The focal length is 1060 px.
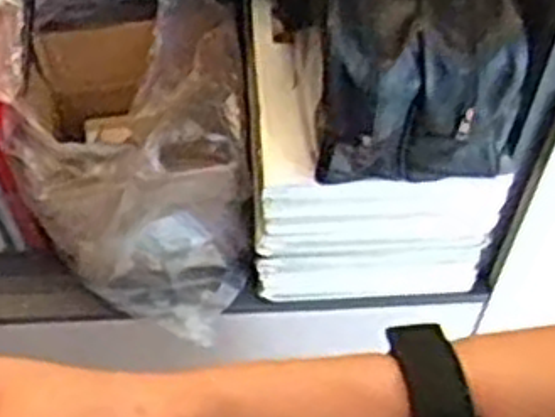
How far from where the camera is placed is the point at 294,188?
2.863 ft

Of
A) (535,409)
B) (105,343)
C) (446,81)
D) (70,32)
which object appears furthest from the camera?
(105,343)

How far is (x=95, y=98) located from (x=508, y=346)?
68.4 cm

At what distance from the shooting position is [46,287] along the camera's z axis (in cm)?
108.5

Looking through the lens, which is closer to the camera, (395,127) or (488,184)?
(395,127)

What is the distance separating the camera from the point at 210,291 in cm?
104.7

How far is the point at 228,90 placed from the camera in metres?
0.933

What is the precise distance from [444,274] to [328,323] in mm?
132

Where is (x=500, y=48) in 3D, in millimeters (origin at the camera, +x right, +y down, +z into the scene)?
(153, -110, 726)

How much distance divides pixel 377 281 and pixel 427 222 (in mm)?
127

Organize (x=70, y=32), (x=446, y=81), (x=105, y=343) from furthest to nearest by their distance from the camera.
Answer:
1. (x=105, y=343)
2. (x=70, y=32)
3. (x=446, y=81)

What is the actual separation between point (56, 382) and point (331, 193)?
0.527m

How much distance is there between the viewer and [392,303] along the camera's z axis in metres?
1.074

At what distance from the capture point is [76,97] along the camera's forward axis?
1.011m

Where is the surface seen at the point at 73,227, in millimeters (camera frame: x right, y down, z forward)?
(-183, 16, 940)

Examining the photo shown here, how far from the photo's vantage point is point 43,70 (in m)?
0.994

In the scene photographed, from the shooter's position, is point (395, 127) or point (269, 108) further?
point (269, 108)

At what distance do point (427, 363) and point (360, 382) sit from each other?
0.028 m

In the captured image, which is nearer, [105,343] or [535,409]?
[535,409]

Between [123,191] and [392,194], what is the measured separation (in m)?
0.228

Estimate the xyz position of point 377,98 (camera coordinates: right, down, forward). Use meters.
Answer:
(0.070, -0.078, 0.747)

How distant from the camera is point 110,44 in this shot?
3.243 feet

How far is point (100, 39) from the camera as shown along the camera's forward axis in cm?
98.6
